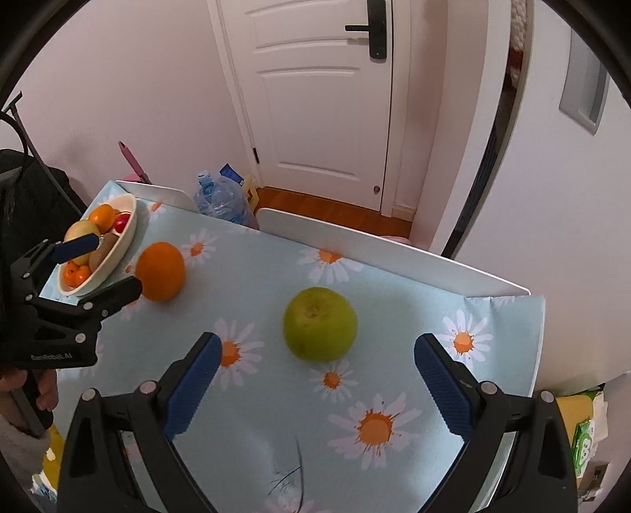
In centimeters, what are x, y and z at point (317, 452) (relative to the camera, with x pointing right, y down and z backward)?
(0.1, 13.2, -13.8)

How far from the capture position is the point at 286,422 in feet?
0.500

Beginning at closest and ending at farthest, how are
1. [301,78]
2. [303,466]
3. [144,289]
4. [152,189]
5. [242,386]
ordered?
[303,466]
[242,386]
[144,289]
[152,189]
[301,78]

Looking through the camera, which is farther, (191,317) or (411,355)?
(191,317)

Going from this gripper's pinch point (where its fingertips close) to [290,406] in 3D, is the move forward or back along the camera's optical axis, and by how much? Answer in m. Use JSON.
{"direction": "forward", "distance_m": 0.030}

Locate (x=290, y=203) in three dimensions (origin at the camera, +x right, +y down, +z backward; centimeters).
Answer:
(-14.9, -38.7, -139.4)

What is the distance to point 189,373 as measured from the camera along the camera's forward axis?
7.4 cm

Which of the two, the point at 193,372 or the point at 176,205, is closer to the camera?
the point at 193,372

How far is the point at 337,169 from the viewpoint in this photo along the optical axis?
1170 millimetres

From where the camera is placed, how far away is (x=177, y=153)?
86.7 centimetres

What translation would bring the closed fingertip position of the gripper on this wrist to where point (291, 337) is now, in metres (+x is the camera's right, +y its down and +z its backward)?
(-0.017, 0.008, -0.023)

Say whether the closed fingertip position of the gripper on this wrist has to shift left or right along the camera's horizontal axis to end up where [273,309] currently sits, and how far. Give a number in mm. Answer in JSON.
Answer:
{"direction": "left", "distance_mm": 38}

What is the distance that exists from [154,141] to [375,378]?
42.89 inches

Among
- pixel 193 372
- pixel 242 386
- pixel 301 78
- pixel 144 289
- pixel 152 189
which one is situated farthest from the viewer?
pixel 301 78

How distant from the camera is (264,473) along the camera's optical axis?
129 mm

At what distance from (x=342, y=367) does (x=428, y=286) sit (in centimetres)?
10.3

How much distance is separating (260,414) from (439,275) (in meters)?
0.183

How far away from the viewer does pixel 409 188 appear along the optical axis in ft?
3.510

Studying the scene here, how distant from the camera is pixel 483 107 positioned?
0.120 meters

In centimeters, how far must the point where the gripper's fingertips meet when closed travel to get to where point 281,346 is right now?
6.9

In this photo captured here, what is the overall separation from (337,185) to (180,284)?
1178mm

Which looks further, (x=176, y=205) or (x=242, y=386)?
(x=176, y=205)

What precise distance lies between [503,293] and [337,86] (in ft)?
3.268

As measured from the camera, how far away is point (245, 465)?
13.2 centimetres

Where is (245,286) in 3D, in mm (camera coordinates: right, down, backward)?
(-66, 17, -220)

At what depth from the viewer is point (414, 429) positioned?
13.9 cm

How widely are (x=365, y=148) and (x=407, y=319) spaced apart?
1014 mm
